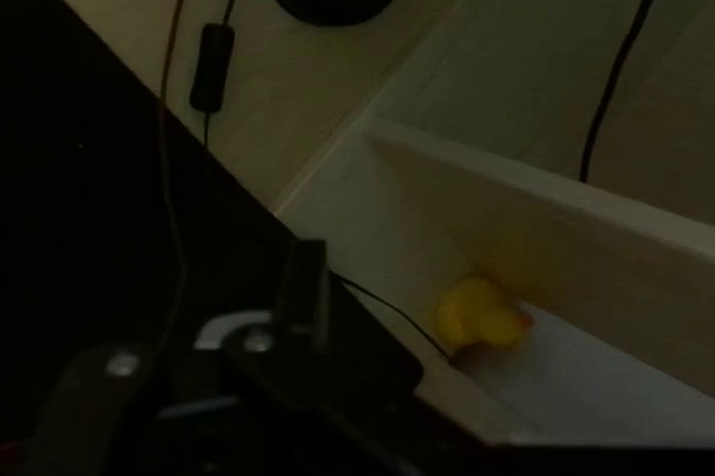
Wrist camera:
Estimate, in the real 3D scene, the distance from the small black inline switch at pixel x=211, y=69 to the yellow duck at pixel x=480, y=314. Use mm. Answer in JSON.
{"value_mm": 316}
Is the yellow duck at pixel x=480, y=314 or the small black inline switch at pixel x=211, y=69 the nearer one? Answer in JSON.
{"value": "small black inline switch"}
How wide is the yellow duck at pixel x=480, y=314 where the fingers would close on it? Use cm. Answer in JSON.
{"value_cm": 7.1}
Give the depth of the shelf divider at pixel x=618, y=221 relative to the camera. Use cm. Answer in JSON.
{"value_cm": 42.9}
